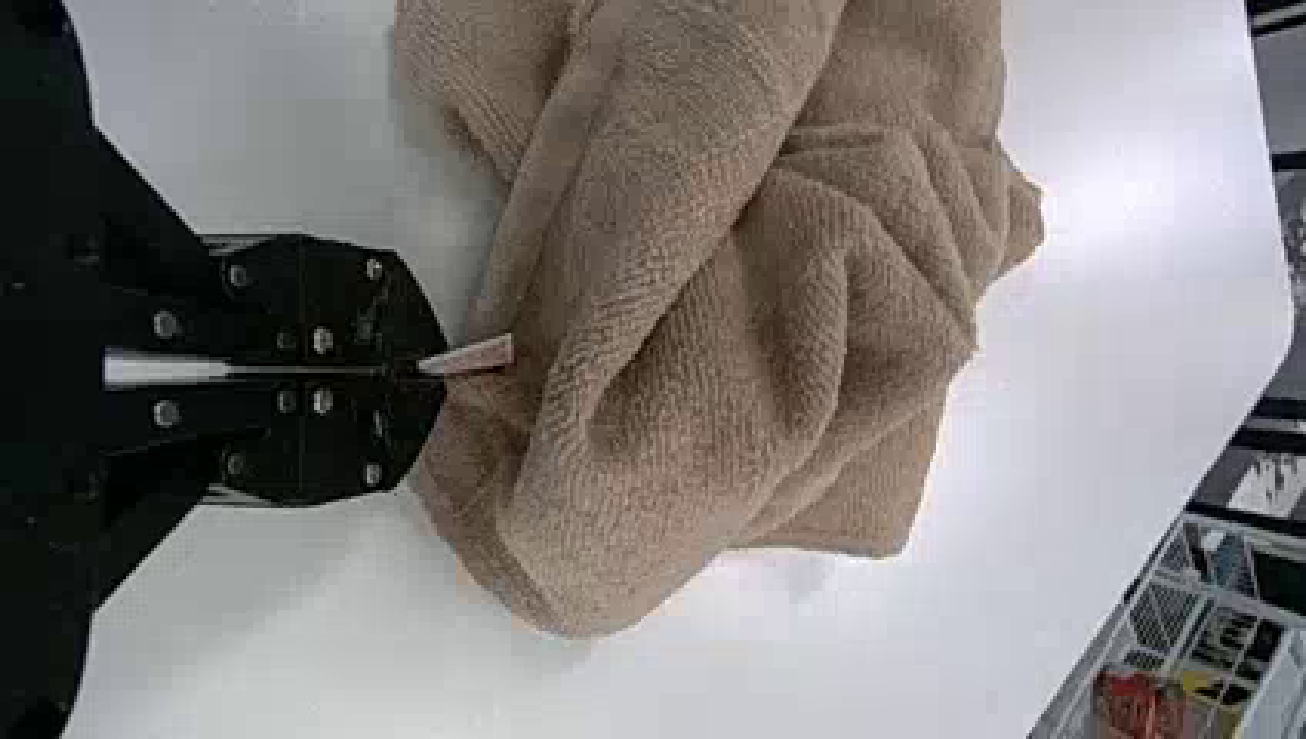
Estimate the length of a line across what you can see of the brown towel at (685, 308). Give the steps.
True span ≈ 14.9 cm
Edges: (474, 319), (978, 294)
Span in the image = √((978 − 474)² + (319 − 294)²) = 505 px
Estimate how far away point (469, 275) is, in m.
0.20
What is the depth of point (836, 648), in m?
0.30
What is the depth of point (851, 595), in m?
0.30
